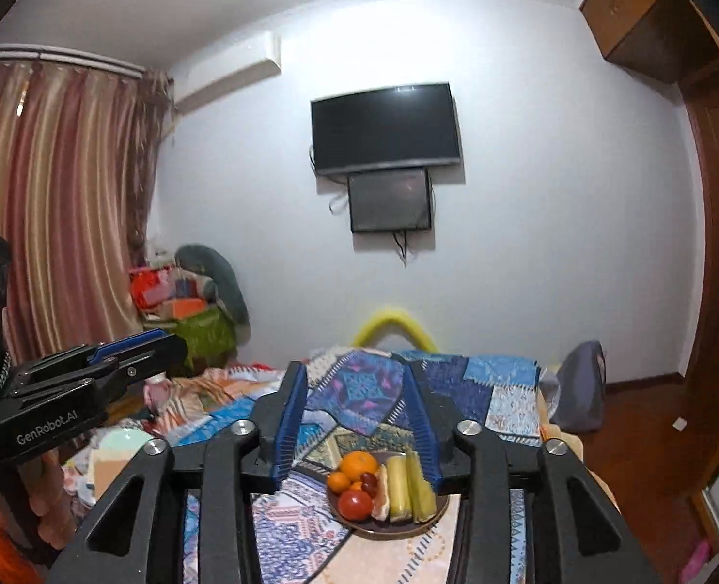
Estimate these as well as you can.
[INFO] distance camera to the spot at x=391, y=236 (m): 1.48
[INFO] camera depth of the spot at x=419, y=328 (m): 1.53
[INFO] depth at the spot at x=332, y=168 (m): 1.40
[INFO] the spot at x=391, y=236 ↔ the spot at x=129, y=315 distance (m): 1.60
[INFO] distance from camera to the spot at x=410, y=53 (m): 1.23
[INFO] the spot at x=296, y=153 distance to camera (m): 1.52
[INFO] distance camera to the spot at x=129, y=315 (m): 1.41
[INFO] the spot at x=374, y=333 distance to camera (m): 1.58
